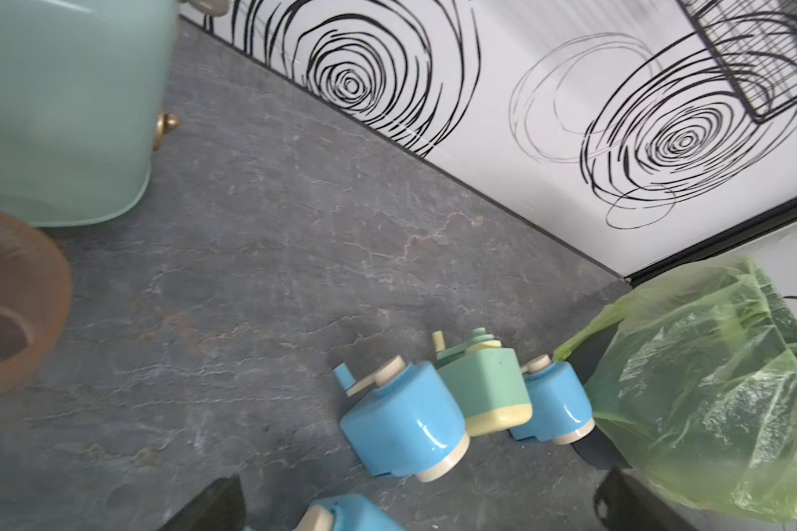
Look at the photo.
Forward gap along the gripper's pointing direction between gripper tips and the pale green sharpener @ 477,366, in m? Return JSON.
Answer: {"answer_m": 0.209}
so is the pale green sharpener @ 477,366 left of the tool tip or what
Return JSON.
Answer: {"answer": false}
